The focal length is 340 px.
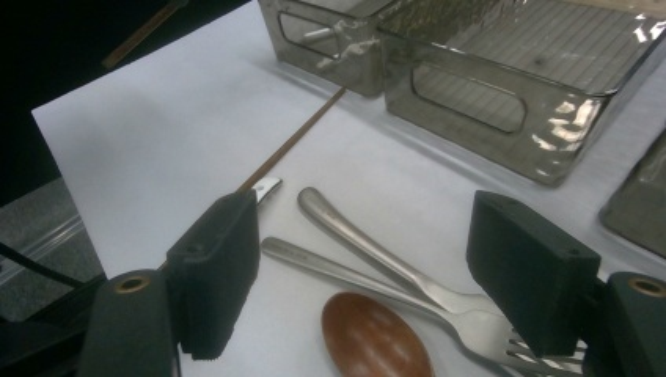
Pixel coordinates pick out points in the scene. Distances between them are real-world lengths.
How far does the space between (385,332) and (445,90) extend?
0.719 ft

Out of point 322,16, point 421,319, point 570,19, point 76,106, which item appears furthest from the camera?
point 76,106

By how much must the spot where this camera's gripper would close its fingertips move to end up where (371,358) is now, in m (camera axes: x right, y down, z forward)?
(0.010, 0.075, 0.050)

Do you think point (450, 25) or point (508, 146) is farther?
point (450, 25)

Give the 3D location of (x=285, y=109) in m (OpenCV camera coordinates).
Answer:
(-0.046, -0.077, 0.331)

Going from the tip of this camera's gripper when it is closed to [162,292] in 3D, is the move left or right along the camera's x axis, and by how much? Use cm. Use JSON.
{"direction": "left", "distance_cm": 4.0}

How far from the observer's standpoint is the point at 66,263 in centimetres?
109.8

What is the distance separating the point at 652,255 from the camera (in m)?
0.189

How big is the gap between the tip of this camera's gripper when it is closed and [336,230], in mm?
123

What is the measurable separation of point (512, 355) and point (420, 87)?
7.17 inches

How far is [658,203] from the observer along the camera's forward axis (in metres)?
0.168

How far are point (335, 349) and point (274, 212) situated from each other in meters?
0.114

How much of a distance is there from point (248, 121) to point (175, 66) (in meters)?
0.172

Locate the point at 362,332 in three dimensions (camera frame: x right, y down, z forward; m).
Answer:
(0.015, 0.072, 0.170)

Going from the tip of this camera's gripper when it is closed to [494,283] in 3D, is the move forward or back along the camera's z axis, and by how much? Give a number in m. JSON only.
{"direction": "back", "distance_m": 0.023}

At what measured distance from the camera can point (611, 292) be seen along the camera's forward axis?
6.2cm

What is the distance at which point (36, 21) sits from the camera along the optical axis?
2.921 feet

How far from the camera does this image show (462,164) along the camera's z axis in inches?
9.96

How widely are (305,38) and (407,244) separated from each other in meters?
0.223

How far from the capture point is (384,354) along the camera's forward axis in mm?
162

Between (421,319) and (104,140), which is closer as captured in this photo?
(421,319)

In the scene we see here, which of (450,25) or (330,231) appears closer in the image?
(330,231)

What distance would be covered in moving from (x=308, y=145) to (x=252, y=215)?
0.208m

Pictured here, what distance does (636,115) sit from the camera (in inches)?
9.93

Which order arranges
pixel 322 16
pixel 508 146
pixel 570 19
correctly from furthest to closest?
pixel 570 19, pixel 322 16, pixel 508 146

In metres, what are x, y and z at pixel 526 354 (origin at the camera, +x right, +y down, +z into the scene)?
(0.094, 0.080, 0.164)

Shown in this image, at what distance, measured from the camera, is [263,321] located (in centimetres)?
20.4
